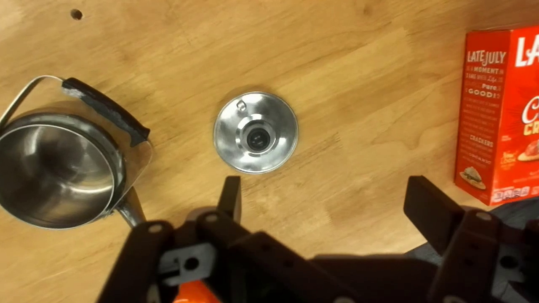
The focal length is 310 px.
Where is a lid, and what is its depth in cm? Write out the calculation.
Location: (255, 134)
Opposite edges: (226, 162), (285, 103)
Size in the image = sqrt((285 - 226)**2 + (162 - 103)**2) = 83 px
True size ~ 9.7 cm
Depth = focal length * true size / size in the image = 310 * 9.7 / 83 = 36.2 cm
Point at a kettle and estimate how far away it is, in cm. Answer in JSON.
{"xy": [59, 181], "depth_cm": 32.5}
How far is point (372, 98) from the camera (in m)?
0.363
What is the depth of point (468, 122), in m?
0.369
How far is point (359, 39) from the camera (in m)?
0.339
